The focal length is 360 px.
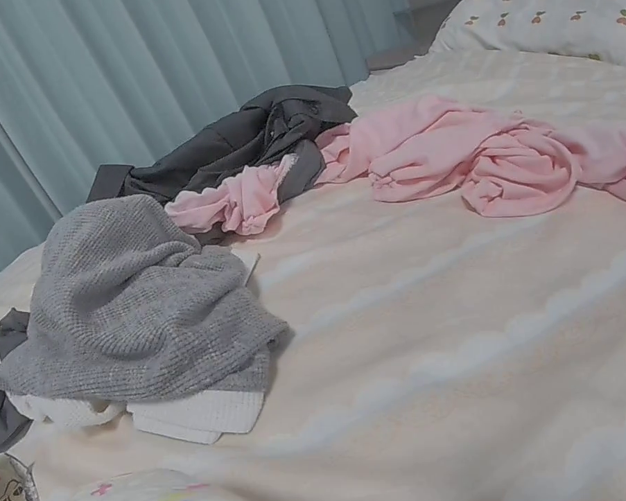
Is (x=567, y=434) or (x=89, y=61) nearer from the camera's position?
(x=567, y=434)

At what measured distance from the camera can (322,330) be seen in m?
0.212

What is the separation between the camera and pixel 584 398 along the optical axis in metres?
0.123

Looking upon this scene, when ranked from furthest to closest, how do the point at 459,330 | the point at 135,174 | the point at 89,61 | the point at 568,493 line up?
the point at 89,61, the point at 135,174, the point at 459,330, the point at 568,493

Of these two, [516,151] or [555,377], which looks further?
[516,151]

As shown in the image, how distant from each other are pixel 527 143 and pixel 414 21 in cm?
140.8

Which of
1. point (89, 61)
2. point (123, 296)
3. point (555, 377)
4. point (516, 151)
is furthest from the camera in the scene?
point (89, 61)

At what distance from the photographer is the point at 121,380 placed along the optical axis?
0.560ft

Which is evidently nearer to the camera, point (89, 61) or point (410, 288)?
point (410, 288)

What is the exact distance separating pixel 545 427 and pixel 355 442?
7.9cm

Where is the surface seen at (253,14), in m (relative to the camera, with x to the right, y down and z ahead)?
(-0.179, -0.833, 1.174)

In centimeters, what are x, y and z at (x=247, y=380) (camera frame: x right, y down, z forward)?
(-3.3, 6.7, 17.4)

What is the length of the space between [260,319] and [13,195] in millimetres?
1383

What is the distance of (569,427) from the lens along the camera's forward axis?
0.376 ft

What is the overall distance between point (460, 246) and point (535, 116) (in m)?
0.288

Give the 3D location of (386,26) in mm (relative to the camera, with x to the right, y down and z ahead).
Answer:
(322, -938, 1436)

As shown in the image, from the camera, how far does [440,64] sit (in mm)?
845

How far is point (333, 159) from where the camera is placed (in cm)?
40.7

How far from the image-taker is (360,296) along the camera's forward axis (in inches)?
9.01

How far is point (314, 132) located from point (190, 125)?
983 mm

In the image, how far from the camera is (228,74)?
1.221m

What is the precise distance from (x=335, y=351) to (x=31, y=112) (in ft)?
4.498

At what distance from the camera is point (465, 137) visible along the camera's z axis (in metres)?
0.303
